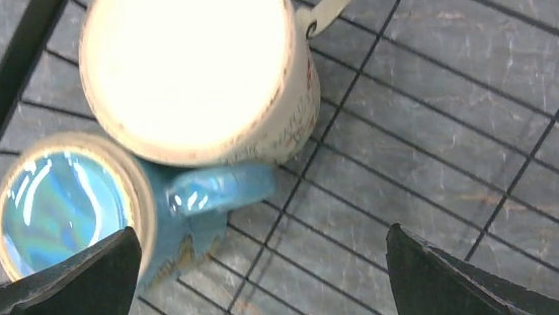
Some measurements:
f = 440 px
the taller cream mug located at (x=201, y=80) axial distance ahead of gripper (inches): 2.9
the blue patterned mug located at (x=81, y=191) separation from fingertips (inches): 3.6
